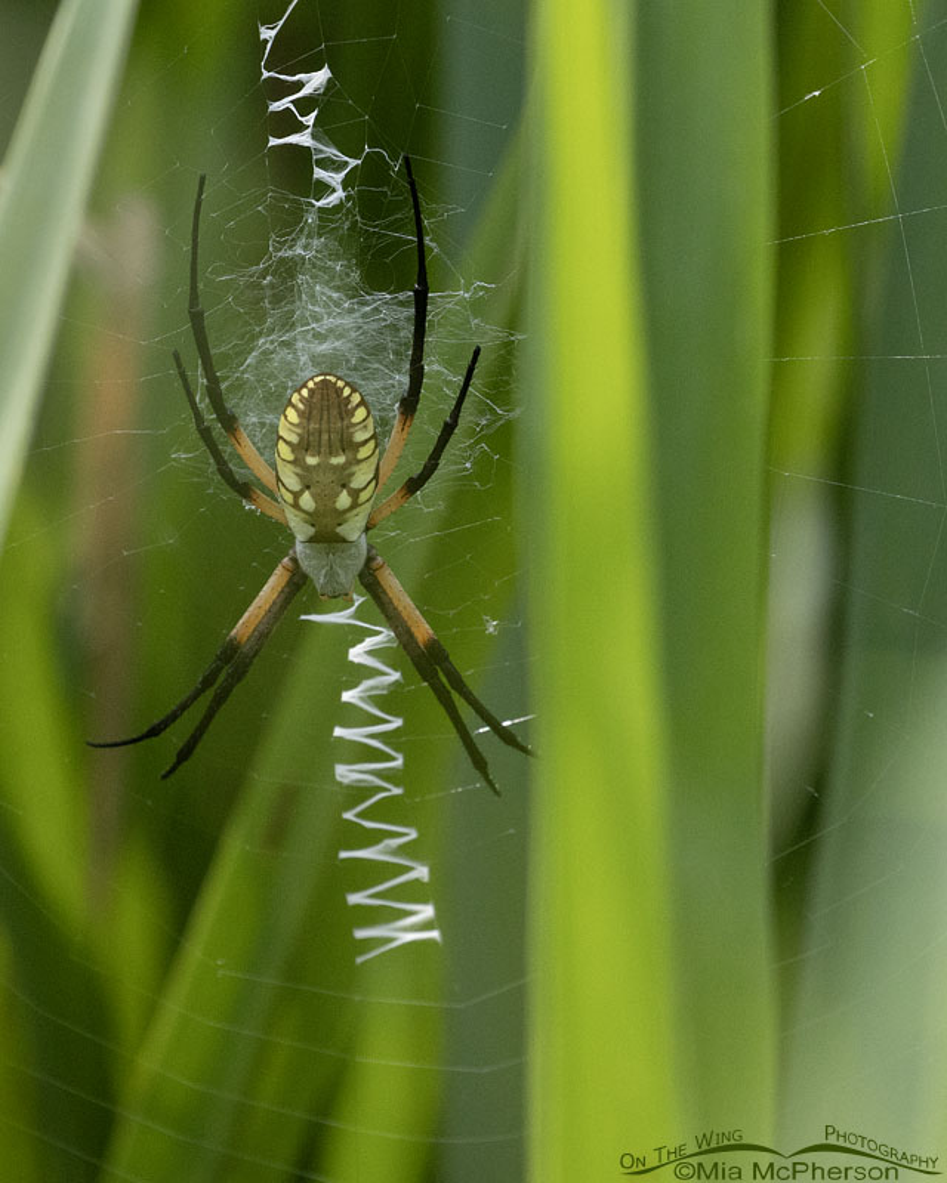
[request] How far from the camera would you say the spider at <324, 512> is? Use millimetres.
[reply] approximately 130 millimetres
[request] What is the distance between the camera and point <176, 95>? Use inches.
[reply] approximately 4.7 inches
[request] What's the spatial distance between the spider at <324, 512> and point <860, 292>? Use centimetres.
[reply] approximately 5.6 centimetres
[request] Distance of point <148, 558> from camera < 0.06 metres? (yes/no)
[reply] no
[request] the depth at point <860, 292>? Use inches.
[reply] approximately 4.4 inches
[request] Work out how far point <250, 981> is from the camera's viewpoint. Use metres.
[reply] approximately 0.112 metres
